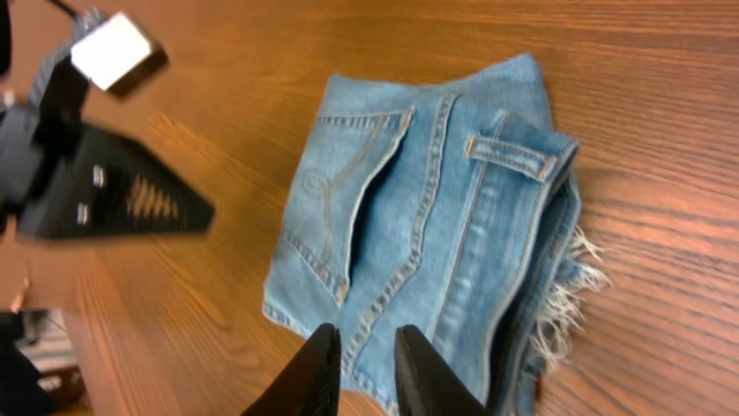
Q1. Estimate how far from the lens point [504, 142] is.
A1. 20.7cm

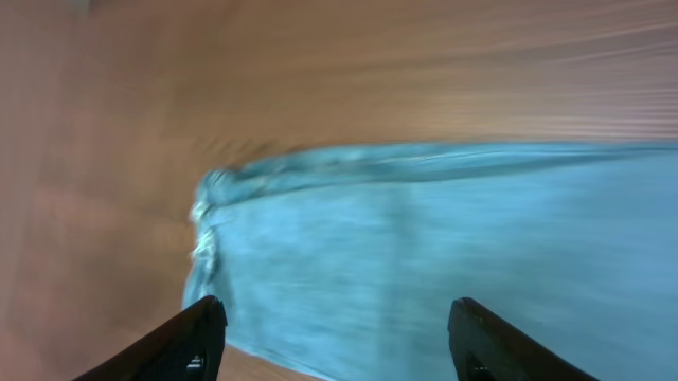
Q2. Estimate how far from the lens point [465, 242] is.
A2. 29.0cm

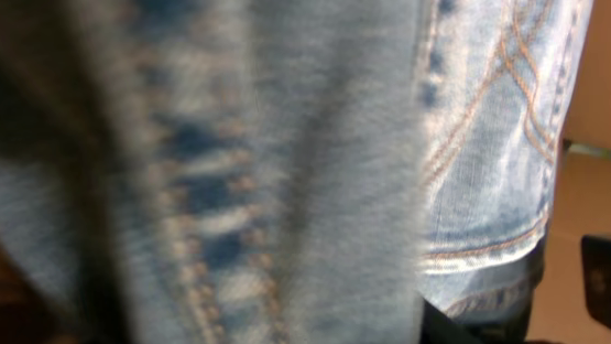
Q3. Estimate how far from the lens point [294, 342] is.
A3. 6.2cm

